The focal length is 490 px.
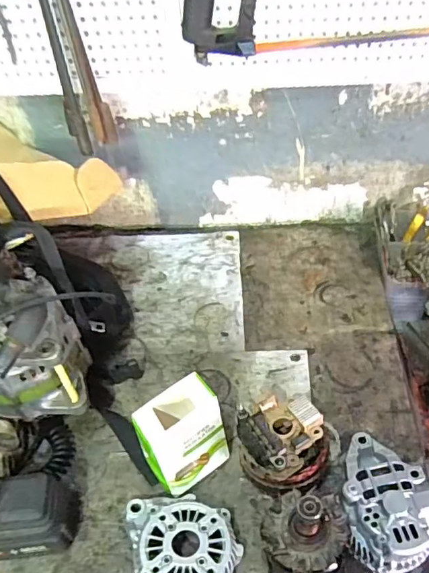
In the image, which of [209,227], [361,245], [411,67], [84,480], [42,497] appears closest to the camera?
[42,497]

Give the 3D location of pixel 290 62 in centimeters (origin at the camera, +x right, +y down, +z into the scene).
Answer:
(11.8, -31.7, 80.8)

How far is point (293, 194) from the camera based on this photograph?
969mm

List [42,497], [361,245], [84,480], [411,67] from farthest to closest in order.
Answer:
[361,245] > [411,67] > [84,480] > [42,497]

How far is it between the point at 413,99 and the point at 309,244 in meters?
0.276

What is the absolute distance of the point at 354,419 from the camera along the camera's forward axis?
648mm

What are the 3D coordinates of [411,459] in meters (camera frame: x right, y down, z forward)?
(0.259, 0.225, 0.595)

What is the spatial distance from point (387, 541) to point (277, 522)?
0.134 meters

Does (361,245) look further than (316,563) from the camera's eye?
Yes

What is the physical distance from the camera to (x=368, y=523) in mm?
489

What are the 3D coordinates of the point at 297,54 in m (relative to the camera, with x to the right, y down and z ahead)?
(0.125, -0.321, 0.790)

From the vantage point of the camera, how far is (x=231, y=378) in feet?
2.340

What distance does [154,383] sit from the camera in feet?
2.366

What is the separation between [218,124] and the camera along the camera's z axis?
893mm

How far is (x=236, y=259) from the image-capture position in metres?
0.911

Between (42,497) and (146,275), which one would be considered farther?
(146,275)

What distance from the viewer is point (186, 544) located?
541mm

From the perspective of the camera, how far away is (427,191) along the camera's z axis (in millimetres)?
951

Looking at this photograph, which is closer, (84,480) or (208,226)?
(84,480)

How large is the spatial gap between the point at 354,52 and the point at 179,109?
279 mm

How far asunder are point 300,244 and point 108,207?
14.43 inches

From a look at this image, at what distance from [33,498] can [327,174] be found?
72.4cm

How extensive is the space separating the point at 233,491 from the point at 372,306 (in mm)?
390
